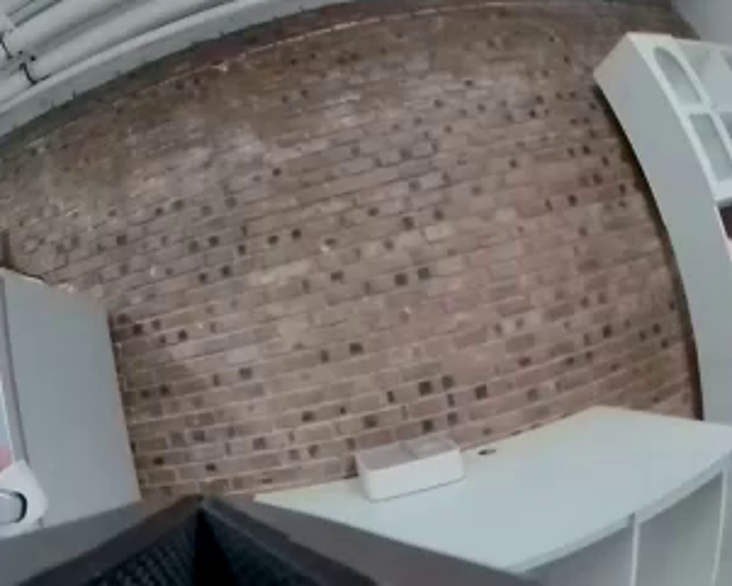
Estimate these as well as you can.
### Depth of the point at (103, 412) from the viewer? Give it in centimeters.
84.6 centimeters

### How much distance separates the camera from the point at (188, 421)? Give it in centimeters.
106.2 centimeters

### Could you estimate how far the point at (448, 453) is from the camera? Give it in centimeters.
97.0 centimeters

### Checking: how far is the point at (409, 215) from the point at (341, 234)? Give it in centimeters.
24.2 centimeters

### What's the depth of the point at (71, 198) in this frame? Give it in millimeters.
1114 millimeters

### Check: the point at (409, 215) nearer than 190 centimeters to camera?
Yes

